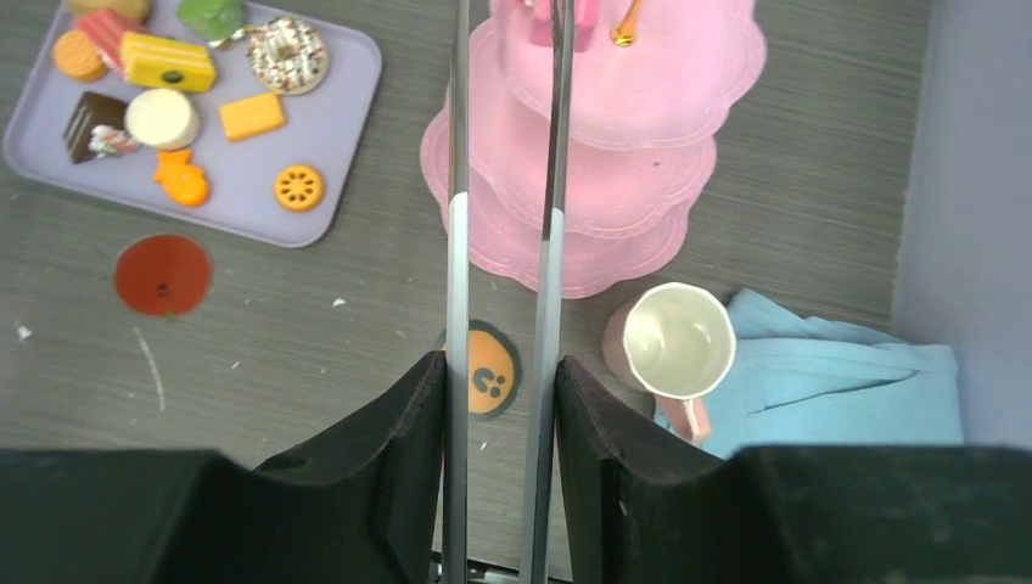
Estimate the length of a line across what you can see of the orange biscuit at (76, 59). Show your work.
Actual size ≈ 5.0 cm
Edge pixels: (61, 36), (90, 80)
Size in pixels = sqrt((90 - 61)^2 + (80 - 36)^2) = 53 px
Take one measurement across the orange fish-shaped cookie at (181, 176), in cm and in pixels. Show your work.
Actual size ≈ 3.4 cm
Edge pixels: (164, 188), (196, 167)
Size in pixels = sqrt((196 - 164)^2 + (188 - 167)^2) = 38 px
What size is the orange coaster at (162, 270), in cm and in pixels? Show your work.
Actual size ≈ 8.5 cm
Edge pixels: (117, 265), (208, 283)
Size in pixels = sqrt((208 - 117)^2 + (283 - 265)^2) = 93 px
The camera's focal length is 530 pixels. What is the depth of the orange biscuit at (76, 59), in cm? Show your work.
Distance from the camera = focal length * actual size / size in pixels = 530 * 5.0 / 53 = 50.0 cm
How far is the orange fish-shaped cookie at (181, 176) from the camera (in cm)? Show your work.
Distance from the camera = focal length * actual size / size in pixels = 530 * 3.4 / 38 = 47.4 cm
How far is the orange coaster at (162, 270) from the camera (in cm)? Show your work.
Distance from the camera = focal length * actual size / size in pixels = 530 * 8.5 / 93 = 48.4 cm
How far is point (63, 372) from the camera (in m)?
0.46
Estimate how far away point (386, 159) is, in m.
0.50
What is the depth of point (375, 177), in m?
0.50
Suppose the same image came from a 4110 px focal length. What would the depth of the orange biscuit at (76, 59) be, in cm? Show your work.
Distance from the camera = focal length * actual size / size in pixels = 4110 * 5.0 / 53 = 387.7 cm
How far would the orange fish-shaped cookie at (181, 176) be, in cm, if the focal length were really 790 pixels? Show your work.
Distance from the camera = focal length * actual size / size in pixels = 790 * 3.4 / 38 = 70.7 cm
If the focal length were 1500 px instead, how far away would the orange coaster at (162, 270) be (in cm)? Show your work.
Distance from the camera = focal length * actual size / size in pixels = 1500 * 8.5 / 93 = 137.1 cm
